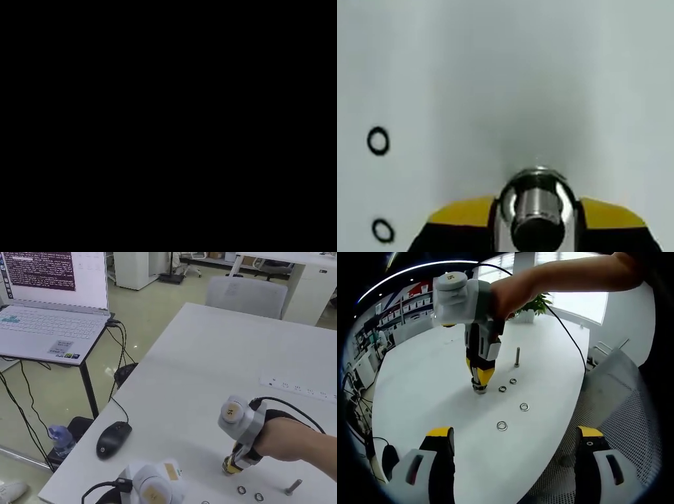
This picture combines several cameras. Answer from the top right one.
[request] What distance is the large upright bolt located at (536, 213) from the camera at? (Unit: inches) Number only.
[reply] 3.6
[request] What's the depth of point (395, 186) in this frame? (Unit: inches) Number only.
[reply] 6.7
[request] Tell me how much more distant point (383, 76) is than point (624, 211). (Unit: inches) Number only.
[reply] 3.1
